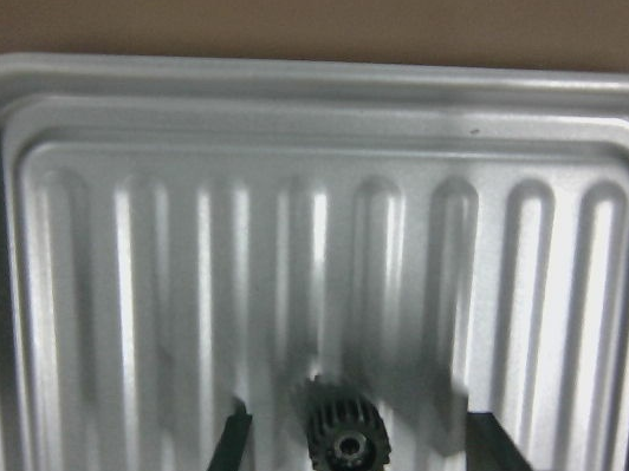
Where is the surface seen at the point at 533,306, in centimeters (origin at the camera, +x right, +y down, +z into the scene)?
(6.1, 2.0, 15.2)

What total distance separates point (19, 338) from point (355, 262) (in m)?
0.091

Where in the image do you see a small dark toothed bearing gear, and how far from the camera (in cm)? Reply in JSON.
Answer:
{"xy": [345, 436], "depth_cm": 14.5}

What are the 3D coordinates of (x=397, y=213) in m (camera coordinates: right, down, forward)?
(0.022, -0.006, 0.146)

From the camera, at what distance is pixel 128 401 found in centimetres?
14.9

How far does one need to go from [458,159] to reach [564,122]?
30 mm

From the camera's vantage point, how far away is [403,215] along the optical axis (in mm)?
146

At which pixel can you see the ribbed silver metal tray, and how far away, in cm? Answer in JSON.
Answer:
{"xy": [293, 72], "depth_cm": 13.3}

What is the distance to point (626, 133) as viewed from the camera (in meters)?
0.147

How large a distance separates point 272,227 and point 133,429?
0.068 meters

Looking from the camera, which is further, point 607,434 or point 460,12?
point 607,434

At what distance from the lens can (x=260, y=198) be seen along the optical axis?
0.469 ft

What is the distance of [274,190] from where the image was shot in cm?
14.3

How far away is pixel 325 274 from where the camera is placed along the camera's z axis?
0.147 meters

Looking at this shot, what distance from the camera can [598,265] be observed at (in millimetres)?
152

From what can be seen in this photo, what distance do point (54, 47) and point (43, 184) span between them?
34mm

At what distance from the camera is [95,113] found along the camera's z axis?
0.136 meters
